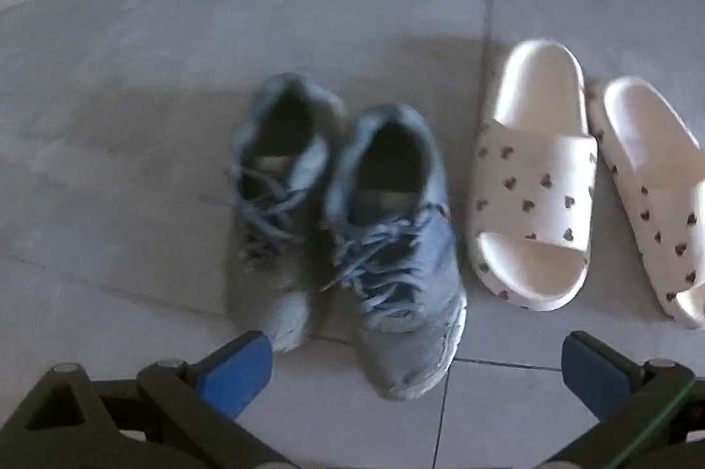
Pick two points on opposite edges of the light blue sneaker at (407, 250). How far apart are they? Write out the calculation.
Actual size ≈ 9.1 cm
Endpoints: (334, 263), (455, 242)
Apparent size = √((455 − 334)² + (263 − 242)²) = 123 px
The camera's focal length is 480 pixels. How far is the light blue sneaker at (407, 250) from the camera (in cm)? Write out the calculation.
Depth = focal length × actual size ÷ apparent size = 480 × 9.1 ÷ 123 = 35.5 cm
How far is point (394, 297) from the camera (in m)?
0.330
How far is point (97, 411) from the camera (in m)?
0.067
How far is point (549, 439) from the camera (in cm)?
36.2
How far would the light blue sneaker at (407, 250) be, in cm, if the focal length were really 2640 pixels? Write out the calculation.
Depth = focal length × actual size ÷ apparent size = 2640 × 9.1 ÷ 123 = 195.3 cm
